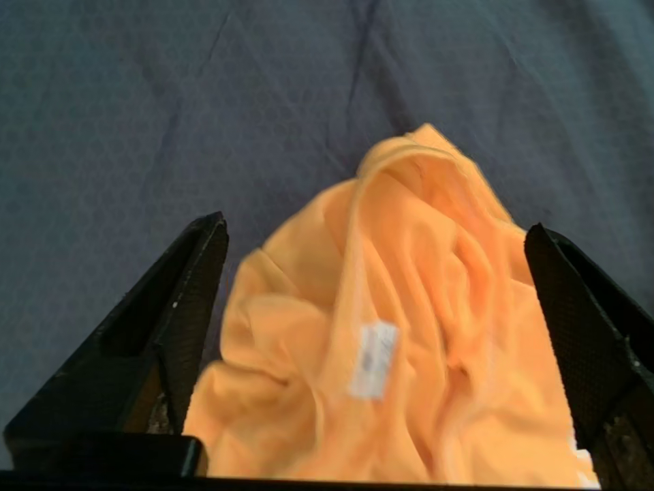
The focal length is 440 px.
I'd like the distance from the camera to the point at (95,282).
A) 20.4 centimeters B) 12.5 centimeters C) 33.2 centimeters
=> A
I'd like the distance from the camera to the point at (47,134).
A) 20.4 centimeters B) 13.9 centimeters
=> A
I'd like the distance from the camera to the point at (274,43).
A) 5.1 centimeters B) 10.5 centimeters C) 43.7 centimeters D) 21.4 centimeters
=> D
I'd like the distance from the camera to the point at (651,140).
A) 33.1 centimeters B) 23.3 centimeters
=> B
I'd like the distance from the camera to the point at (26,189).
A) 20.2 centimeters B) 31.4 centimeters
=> A
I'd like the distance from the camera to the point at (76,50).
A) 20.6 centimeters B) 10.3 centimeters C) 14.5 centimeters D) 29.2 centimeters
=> A
